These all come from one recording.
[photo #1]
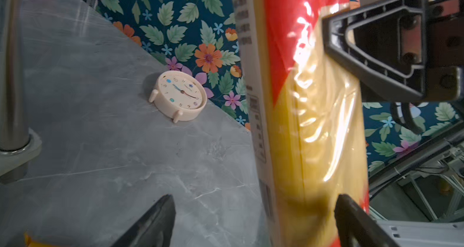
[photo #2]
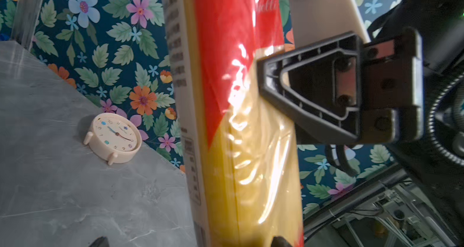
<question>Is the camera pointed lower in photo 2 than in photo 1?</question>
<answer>No</answer>
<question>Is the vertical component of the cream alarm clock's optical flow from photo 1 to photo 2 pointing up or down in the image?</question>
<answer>Down</answer>
